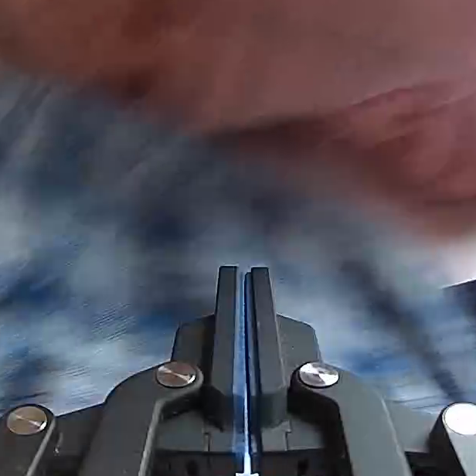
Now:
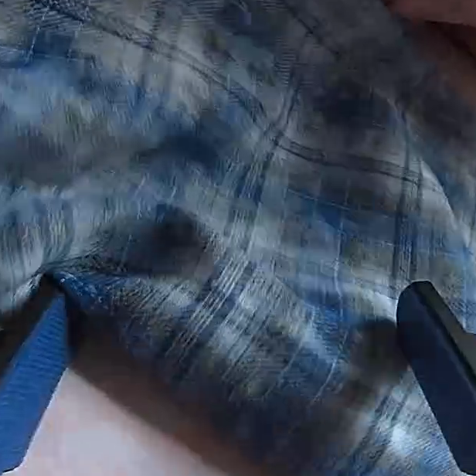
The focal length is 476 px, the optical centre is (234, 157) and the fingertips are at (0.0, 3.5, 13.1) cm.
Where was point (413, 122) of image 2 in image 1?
[238, 220]
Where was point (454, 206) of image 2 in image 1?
[292, 282]
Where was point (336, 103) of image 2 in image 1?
[153, 227]
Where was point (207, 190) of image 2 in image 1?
[58, 323]
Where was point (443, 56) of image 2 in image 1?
[261, 152]
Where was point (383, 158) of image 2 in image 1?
[212, 260]
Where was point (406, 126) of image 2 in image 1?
[230, 226]
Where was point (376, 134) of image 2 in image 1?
[199, 242]
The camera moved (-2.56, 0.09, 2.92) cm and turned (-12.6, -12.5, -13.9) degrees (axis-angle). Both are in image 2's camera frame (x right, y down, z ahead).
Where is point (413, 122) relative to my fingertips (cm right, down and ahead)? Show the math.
Match in image 1: (238, 220)
Lens distortion: too large to triangulate
Depth by eye ≈ 17.2 cm
Right of the camera ≈ 6.8 cm
Down from the camera ≈ -1.3 cm
Offset = (right, down, depth) - fingertips = (6.8, -1.3, 17.2) - (0.0, 3.5, 13.1) = (6.8, -4.8, 4.1) cm
Would the fingertips close on that exact spot? no
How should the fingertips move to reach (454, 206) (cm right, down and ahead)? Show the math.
Match in image 1: (292, 282)
Lens distortion: too large to triangulate
Depth by eye ≈ 17.2 cm
Right of the camera ≈ 8.6 cm
Down from the camera ≈ 2.0 cm
Offset = (right, down, depth) - fingertips = (8.6, 2.0, 17.2) - (0.0, 3.5, 13.1) = (8.6, -1.5, 4.1) cm
Would the fingertips close on that exact spot? no
